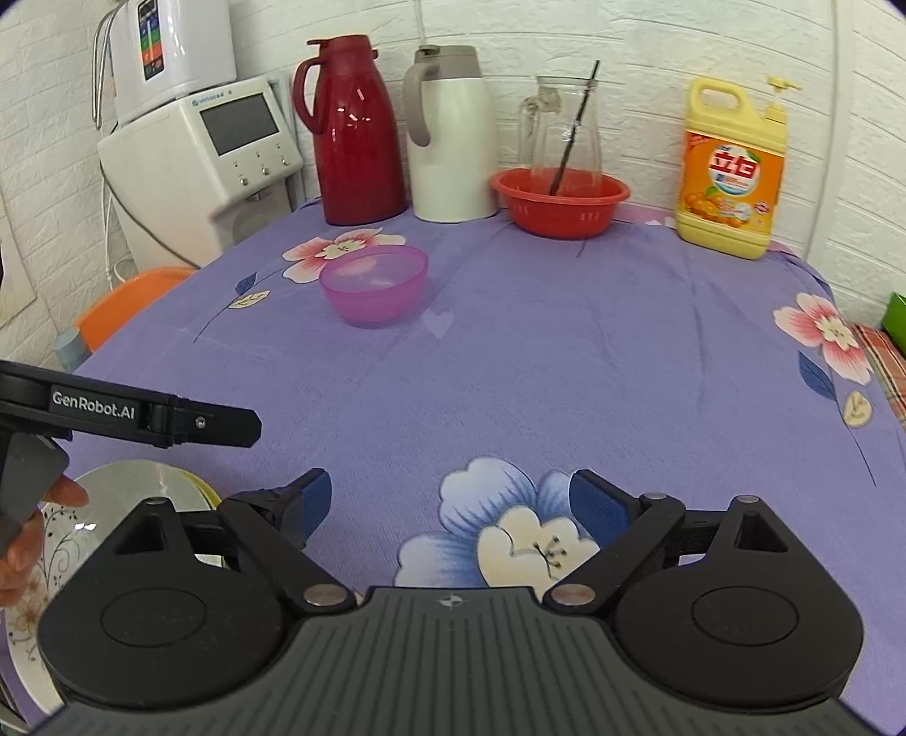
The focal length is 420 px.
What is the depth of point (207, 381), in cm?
32.1
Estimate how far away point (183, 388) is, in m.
0.32
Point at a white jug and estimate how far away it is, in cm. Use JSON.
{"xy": [451, 123], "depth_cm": 47.5}
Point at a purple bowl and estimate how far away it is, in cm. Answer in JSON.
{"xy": [379, 269], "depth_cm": 41.0}
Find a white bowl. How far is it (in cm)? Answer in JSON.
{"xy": [142, 476], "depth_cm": 20.2}
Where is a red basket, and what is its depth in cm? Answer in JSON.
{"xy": [567, 218], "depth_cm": 46.9}
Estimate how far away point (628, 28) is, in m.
0.41
